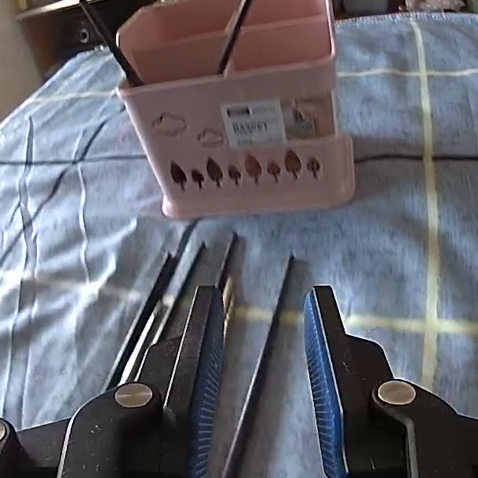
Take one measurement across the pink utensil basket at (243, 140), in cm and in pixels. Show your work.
Physical size ≈ 13.7 cm
Opposite edges: (130, 118), (334, 89)
Apparent size = √((334 − 130)² + (118 − 89)²) = 206 px
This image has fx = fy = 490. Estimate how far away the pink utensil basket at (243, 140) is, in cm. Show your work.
Distance from the camera = focal length × physical size / apparent size = 490 × 13.7 / 206 = 32.6 cm
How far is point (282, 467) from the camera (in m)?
0.198
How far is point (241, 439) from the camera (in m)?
0.213
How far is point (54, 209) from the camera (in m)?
0.405
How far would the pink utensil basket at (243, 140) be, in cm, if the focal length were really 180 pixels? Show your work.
Distance from the camera = focal length × physical size / apparent size = 180 × 13.7 / 206 = 12.0 cm
